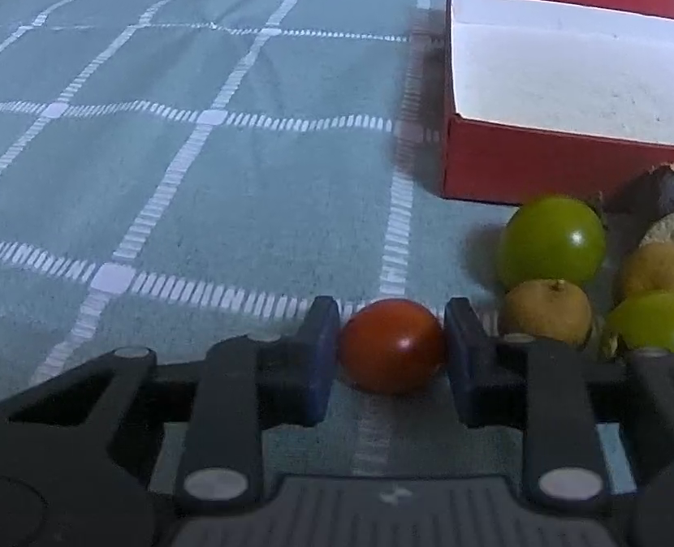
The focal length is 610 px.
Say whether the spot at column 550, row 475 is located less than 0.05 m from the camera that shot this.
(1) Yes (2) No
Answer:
(2) No
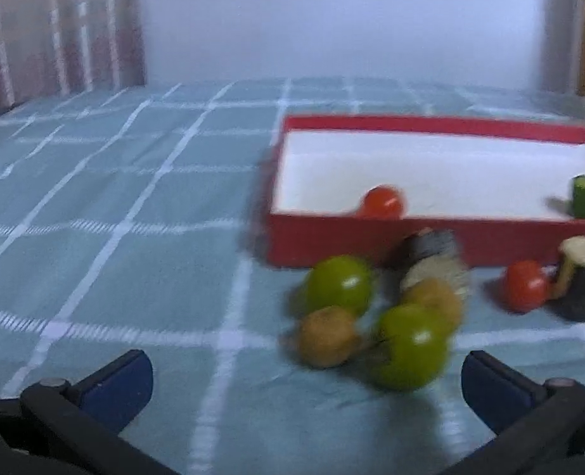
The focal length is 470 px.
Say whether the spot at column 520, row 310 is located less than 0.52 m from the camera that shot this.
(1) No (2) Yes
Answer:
(2) Yes
